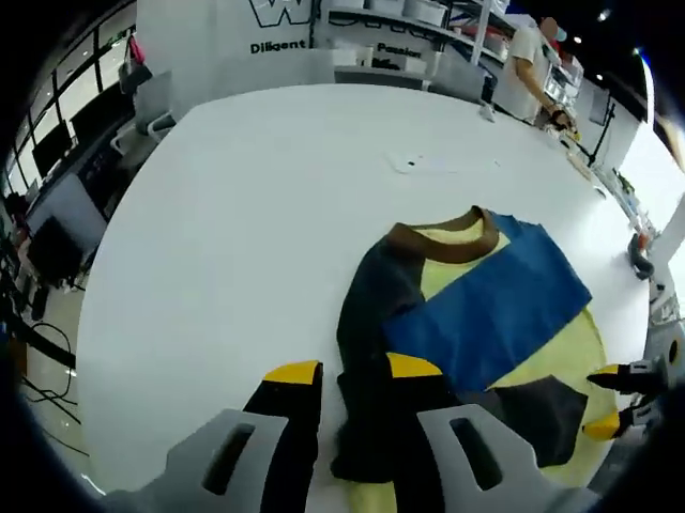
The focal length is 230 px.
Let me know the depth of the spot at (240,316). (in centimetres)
15.7 cm

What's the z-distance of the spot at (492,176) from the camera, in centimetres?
32.2 cm

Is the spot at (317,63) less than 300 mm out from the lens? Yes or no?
no

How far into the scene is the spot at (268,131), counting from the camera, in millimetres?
345 mm

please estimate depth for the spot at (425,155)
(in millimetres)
328 mm

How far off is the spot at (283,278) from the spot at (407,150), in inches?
11.2 in

